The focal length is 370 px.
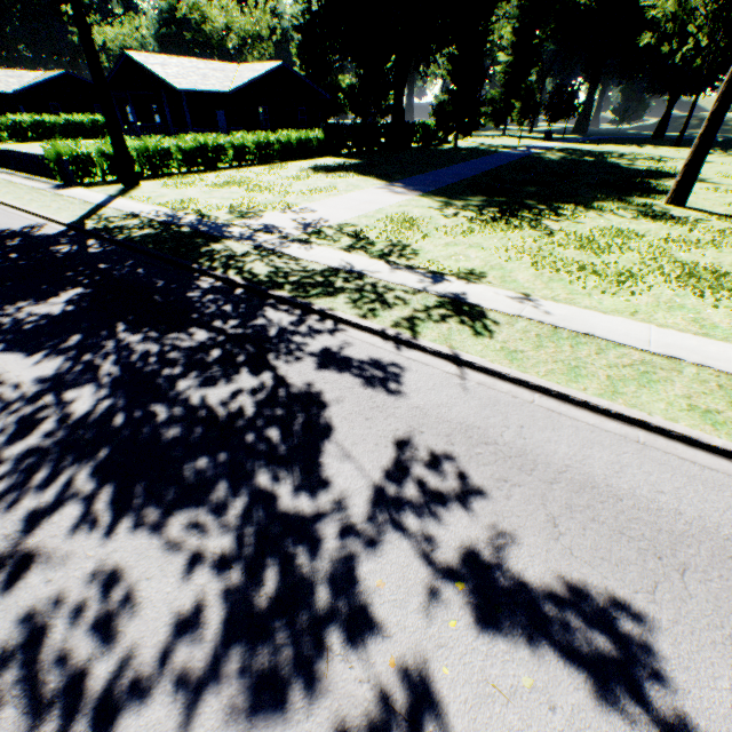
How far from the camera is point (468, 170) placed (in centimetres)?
2588

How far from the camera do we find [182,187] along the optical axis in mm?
19250

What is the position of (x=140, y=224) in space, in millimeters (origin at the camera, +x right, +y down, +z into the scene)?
(-7826, -4894, 12680)

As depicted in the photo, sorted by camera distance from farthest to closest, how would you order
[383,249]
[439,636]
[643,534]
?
[383,249]
[643,534]
[439,636]

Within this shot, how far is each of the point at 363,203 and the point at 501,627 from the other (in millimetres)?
16622

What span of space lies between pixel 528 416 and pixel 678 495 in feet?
5.78

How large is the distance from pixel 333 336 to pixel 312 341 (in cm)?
41

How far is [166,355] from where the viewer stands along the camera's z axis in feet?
20.5

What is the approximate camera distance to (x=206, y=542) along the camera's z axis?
3574mm

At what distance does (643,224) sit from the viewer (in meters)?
14.1

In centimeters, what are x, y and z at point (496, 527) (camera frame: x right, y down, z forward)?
(134, 166, 375)

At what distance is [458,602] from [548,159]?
39.4m

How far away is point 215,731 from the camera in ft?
8.20

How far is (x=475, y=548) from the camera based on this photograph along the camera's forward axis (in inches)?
140

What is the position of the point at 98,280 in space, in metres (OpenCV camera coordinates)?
(-6.47, -2.06, 8.87)

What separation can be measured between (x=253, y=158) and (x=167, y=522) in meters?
30.7

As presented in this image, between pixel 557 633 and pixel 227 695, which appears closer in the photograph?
pixel 227 695

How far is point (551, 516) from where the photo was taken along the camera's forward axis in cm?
387

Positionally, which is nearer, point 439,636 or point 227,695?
point 227,695

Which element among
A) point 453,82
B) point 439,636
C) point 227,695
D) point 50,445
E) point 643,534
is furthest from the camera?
point 453,82

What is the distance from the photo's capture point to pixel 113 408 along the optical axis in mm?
5133

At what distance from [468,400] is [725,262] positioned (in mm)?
10905

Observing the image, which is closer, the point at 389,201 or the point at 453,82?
the point at 389,201
